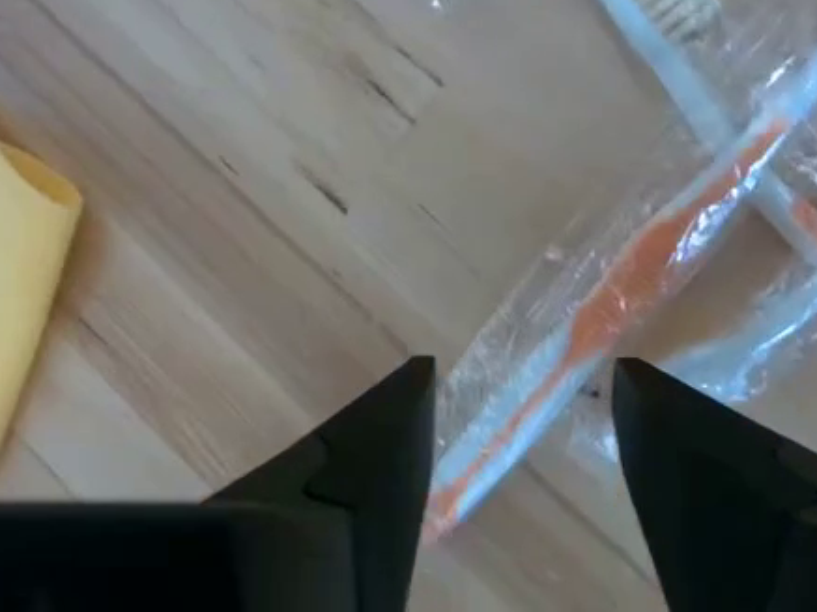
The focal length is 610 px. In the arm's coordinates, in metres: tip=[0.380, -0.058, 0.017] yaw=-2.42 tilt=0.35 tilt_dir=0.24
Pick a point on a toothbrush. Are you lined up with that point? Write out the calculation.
Toothbrush: pixel (657, 264)
Where the gripper would land: (550, 341)
Gap right in the image ≈ 0.021 m
Gap up in the image ≈ 0.018 m
Image right, in the arm's axes = (cos(yaw), sin(yaw)) = (cos(-2.42), sin(-2.42)) = (-0.751, -0.661)
Image up, in the arm's axes = (-sin(yaw), cos(yaw)) = (0.661, -0.751)
Move = gap right * image right + gap up * image up = 0.021 * (-0.751, -0.661) + 0.018 * (0.661, -0.751) = (-0.004, -0.027) m
Goal = tip + move = (0.380, -0.058) + (-0.004, -0.027) = (0.376, -0.085) m
Distance to move = sqrt((-0.004)^2 + (-0.027)^2) = 0.027 m
Lined up (within 0.02 m)? 0.027 >= 0.02, so no
